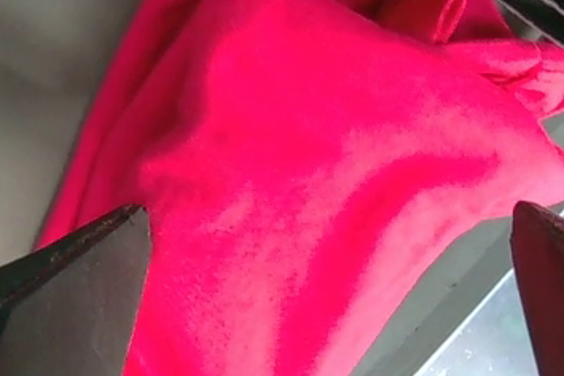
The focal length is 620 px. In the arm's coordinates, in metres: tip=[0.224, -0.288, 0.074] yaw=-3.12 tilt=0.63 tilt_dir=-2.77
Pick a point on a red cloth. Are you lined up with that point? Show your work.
Red cloth: pixel (292, 117)
Where the gripper would land, going straight down: (278, 165)
Error right in the picture ~ 0.005 m
Error up in the picture ~ 0.014 m
Picture right, in the arm's axes = (cos(yaw), sin(yaw)) = (cos(-3.12), sin(-3.12)) = (-1.000, -0.022)
Picture up, in the arm's axes = (-sin(yaw), cos(yaw)) = (0.022, -1.000)
Move = error right * picture right + error up * picture up = 0.005 * (-1.000, -0.022) + 0.014 * (0.022, -1.000) = (-0.005, -0.014) m
Target = tip + move = (0.224, -0.288) + (-0.005, -0.014) = (0.219, -0.302) m
Distance to move = sqrt((-0.005)**2 + (-0.014)**2) = 0.015 m
Lined up (within 0.02 m)? 0.015 < 0.02, so yes
